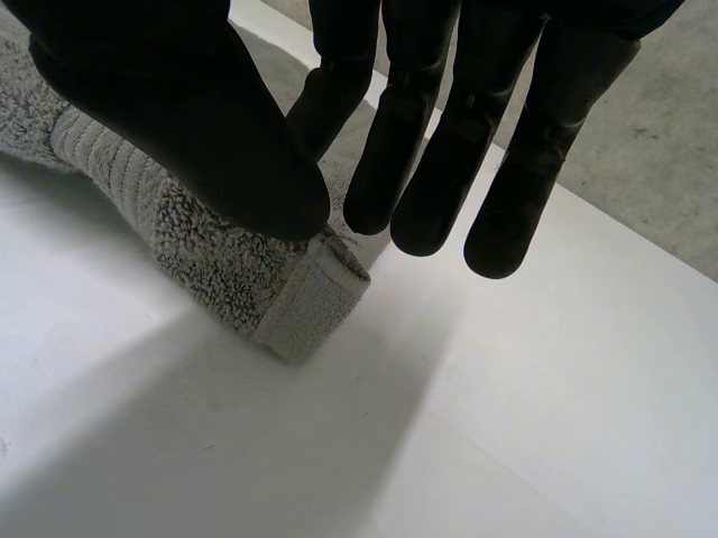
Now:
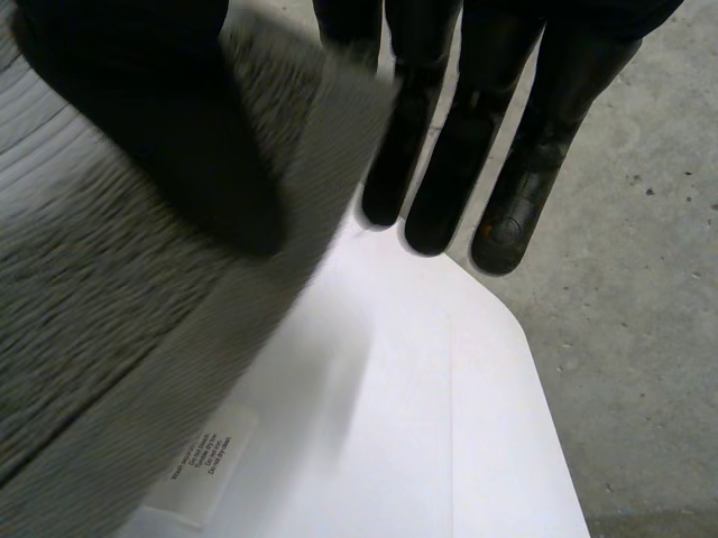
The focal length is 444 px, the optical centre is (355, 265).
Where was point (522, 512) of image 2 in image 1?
out of view
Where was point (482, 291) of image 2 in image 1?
[700, 276]
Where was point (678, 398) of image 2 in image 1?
out of view
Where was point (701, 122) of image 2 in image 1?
out of view
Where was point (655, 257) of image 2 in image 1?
out of view
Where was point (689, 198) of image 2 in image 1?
out of view
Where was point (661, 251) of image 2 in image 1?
out of view
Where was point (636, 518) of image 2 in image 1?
out of view
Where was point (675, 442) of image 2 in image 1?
out of view
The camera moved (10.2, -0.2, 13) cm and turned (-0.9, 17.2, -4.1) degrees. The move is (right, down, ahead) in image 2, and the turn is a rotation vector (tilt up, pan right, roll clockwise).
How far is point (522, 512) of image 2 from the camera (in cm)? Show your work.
Match in image 1: out of view, so can't triangulate
Depth: about 26.0 cm
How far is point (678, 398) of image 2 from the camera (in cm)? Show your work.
Match in image 1: out of view, so can't triangulate
Depth: about 57.4 cm
